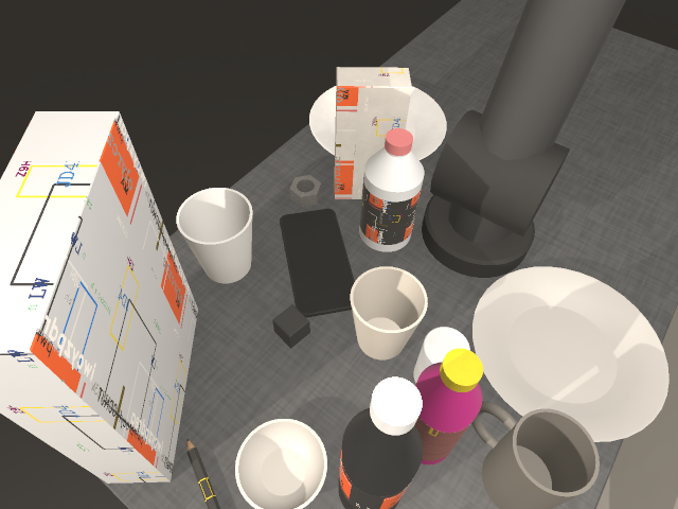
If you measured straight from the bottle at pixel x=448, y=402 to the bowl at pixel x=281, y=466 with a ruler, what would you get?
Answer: Roughly 0.196 m
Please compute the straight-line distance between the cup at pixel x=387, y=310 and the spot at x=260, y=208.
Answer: Roughly 0.236 m
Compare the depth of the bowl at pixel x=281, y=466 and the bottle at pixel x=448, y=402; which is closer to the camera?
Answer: The bottle
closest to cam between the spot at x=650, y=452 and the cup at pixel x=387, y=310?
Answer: The cup at pixel x=387, y=310
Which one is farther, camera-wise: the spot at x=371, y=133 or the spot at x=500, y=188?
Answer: The spot at x=371, y=133
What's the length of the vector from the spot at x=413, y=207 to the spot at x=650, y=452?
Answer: Roughly 0.538 m
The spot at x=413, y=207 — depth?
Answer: Roughly 0.600 m
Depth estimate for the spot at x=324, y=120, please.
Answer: Roughly 0.786 m
